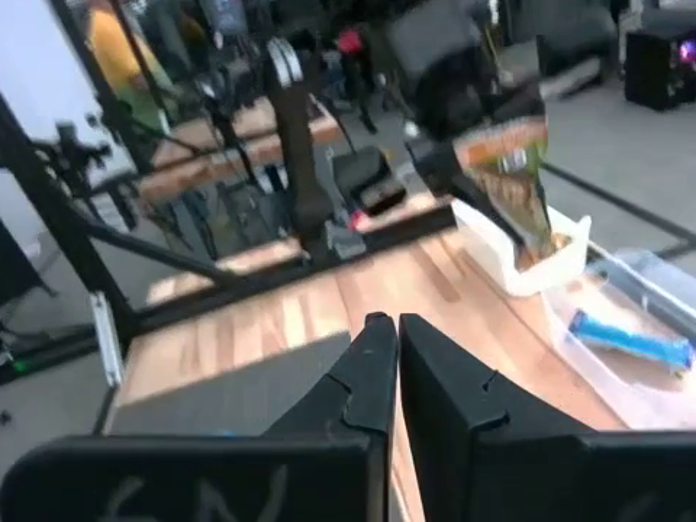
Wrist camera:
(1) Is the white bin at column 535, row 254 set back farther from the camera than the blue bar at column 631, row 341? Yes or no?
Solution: No.
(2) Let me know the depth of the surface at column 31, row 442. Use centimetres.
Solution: 201.8 cm.
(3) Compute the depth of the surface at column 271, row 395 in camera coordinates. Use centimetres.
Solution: 63.1 cm.
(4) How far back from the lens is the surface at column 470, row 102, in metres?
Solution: 0.285 m.
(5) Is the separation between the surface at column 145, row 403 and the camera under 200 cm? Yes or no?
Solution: Yes.
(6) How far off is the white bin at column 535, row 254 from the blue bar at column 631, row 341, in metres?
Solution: 0.311 m.
